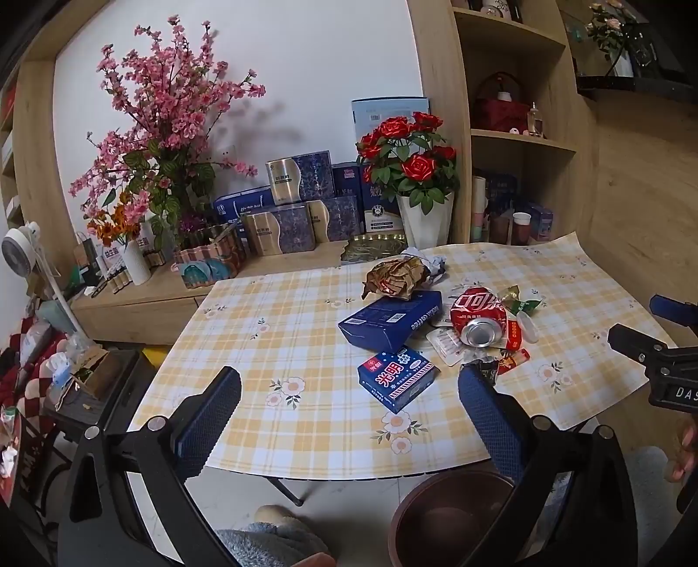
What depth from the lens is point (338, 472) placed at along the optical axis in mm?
279

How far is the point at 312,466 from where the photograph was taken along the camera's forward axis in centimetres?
28.8

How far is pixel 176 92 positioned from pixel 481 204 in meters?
1.032

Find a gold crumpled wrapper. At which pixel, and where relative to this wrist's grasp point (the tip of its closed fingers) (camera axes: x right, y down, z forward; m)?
(396,277), offset (0.080, -0.055, 0.297)

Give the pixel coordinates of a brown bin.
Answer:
[449,519]

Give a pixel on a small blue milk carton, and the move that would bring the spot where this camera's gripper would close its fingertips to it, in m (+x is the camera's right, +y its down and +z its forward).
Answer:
[396, 377], offset (0.069, 0.086, 0.222)

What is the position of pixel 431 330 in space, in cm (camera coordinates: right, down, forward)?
(14.5, 6.9, 44.5)

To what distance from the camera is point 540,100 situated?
1.932 ft

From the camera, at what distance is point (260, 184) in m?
1.000

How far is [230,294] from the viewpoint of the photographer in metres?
0.683

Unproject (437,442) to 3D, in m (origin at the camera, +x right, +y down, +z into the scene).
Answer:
(0.118, 0.198, 0.295)

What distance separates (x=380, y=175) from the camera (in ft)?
2.065

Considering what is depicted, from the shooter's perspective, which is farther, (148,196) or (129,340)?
(129,340)

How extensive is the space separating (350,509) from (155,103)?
1.377 meters

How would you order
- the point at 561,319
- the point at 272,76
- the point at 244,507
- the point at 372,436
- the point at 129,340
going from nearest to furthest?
the point at 372,436 → the point at 561,319 → the point at 244,507 → the point at 272,76 → the point at 129,340

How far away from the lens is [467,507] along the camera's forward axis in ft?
1.357

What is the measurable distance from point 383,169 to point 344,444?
0.603 metres

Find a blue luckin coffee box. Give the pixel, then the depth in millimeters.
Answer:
[390,321], 401 millimeters

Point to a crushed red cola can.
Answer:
(477, 316)

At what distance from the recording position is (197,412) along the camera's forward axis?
73 mm

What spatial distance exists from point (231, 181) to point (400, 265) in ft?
2.939

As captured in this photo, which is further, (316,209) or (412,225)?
(316,209)
